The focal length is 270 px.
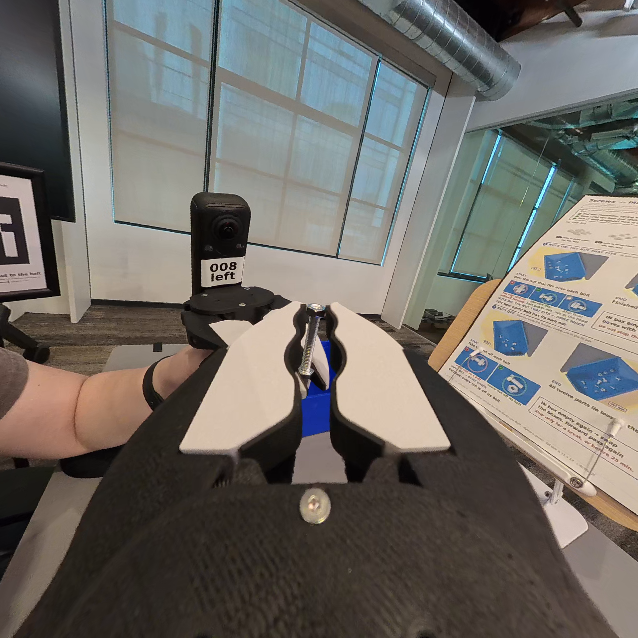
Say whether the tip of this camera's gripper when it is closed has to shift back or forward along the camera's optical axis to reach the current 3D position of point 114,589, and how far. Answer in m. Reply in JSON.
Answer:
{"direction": "back", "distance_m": 0.105}

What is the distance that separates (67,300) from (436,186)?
383.9cm

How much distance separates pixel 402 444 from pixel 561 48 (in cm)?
374.9

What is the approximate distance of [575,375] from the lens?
0.37m

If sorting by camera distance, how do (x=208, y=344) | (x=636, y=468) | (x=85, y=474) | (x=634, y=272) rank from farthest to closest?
(x=634, y=272), (x=85, y=474), (x=636, y=468), (x=208, y=344)

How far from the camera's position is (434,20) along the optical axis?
2053 millimetres

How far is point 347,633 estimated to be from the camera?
3.7cm

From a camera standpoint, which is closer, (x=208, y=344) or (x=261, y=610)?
(x=261, y=610)

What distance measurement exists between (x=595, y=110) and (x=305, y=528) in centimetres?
429.0

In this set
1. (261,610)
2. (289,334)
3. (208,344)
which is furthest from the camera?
(208,344)

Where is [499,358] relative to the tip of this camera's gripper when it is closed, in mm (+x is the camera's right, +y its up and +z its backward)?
(305, -72, -305)

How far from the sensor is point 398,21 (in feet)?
6.68

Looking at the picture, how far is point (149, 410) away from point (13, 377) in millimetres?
139

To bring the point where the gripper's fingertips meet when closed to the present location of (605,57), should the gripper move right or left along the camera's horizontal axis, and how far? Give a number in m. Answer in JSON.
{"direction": "right", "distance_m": 2.151}

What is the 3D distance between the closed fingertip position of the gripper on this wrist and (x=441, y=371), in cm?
45.1

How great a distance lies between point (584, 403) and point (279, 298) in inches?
16.74

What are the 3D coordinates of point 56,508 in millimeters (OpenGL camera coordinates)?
(-306, -221, -312)

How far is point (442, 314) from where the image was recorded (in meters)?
4.22

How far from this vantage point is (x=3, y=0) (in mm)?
808

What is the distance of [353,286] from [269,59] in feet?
7.86

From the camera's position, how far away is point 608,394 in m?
0.34

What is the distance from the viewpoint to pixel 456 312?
468.2 cm

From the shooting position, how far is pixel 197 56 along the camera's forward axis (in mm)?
2171

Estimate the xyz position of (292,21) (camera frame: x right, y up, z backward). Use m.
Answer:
(-0.233, 2.594, -2.336)

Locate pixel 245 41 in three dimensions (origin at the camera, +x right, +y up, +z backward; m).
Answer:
(-0.621, 2.342, -2.258)

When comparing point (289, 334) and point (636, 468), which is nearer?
point (289, 334)

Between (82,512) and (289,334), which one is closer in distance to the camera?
(289,334)
